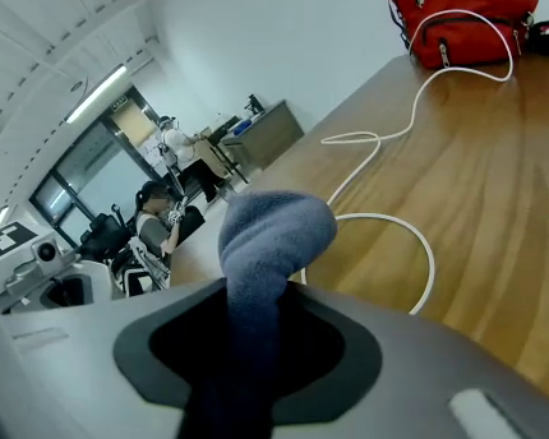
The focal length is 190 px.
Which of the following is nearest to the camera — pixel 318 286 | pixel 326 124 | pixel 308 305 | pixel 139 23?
pixel 308 305

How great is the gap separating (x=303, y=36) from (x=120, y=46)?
3248 mm

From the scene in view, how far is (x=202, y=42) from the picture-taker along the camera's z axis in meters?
1.374

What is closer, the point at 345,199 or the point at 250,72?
the point at 345,199

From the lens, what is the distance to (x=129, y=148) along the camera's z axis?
3117mm

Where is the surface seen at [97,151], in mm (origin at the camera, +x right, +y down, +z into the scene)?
(-3618, -1289, 2851)

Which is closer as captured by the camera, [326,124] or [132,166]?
[326,124]

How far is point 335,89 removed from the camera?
918mm

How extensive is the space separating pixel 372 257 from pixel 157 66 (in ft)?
14.365

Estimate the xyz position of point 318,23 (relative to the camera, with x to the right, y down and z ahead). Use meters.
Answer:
(0.236, -0.900, 0.627)

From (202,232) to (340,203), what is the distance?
1.044 feet

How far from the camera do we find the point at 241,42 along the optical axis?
1071mm

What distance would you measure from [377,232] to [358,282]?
0.053 meters

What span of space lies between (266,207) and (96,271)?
0.165 m

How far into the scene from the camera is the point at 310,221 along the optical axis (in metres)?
0.105

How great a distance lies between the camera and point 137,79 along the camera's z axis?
8.253 ft

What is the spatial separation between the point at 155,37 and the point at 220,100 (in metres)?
2.087

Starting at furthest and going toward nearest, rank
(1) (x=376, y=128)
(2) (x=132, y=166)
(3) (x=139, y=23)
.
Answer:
(2) (x=132, y=166) → (3) (x=139, y=23) → (1) (x=376, y=128)

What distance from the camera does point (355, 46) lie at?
24.38 inches

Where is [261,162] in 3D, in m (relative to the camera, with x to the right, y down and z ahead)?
(-0.099, -0.432, 1.421)

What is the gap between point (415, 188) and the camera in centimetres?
18.3

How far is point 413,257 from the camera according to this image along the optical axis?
14.5cm

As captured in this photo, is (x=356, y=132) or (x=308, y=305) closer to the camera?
(x=308, y=305)
